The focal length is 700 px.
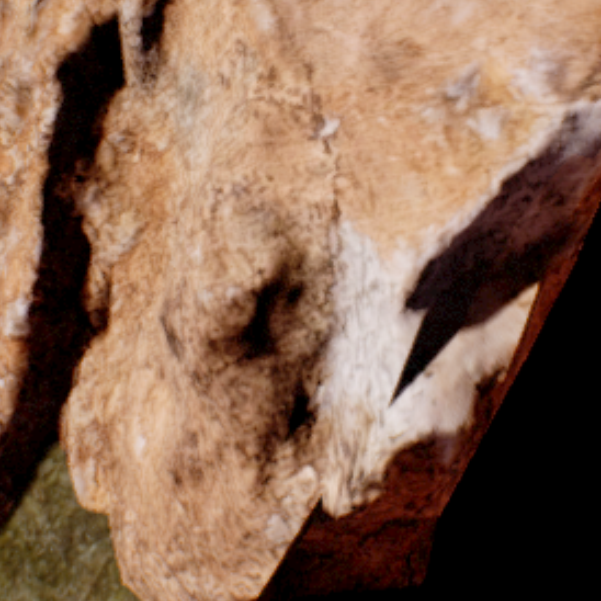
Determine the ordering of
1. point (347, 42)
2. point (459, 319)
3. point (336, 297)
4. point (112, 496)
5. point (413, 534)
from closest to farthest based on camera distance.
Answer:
point (459, 319), point (336, 297), point (347, 42), point (413, 534), point (112, 496)

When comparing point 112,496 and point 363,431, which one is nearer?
point 363,431

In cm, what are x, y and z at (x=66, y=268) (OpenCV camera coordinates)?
(-583, -91, 1801)

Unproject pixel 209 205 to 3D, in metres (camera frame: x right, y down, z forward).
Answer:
(-1.78, -1.94, 13.81)

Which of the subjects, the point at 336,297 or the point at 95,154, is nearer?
the point at 336,297

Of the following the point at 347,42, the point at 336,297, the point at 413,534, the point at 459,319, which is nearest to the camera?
the point at 459,319

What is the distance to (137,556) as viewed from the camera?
656 inches

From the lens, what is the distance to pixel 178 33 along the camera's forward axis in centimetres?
1691

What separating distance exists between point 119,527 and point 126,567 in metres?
0.83

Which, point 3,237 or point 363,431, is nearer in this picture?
point 363,431

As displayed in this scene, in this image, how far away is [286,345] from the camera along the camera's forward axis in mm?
13276

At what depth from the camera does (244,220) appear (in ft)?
43.8

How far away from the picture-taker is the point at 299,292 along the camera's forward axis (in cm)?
1312

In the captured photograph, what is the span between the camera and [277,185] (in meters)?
13.2

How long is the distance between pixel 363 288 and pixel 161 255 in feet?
21.1

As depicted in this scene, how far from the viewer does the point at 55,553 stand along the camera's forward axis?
1794cm

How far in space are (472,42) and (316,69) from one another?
3.08m

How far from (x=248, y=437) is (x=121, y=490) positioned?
4.91 m

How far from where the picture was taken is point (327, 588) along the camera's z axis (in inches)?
632

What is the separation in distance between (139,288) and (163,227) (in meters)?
1.59

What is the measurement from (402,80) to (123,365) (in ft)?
31.4

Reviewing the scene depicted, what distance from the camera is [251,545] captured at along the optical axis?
14.3 meters

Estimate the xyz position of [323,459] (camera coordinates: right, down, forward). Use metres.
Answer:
(0.44, 2.73, 13.29)
